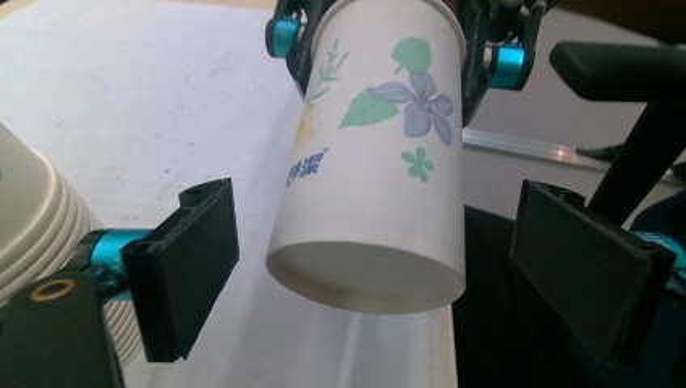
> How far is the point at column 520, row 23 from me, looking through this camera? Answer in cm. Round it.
~14cm
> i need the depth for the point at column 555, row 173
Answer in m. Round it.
~1.11m
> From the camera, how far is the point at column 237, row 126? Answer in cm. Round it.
~31cm
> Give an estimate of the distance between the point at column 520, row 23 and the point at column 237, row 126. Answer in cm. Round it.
~24cm
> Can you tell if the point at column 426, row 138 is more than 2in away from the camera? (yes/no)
Yes
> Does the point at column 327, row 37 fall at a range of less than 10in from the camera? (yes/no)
Yes
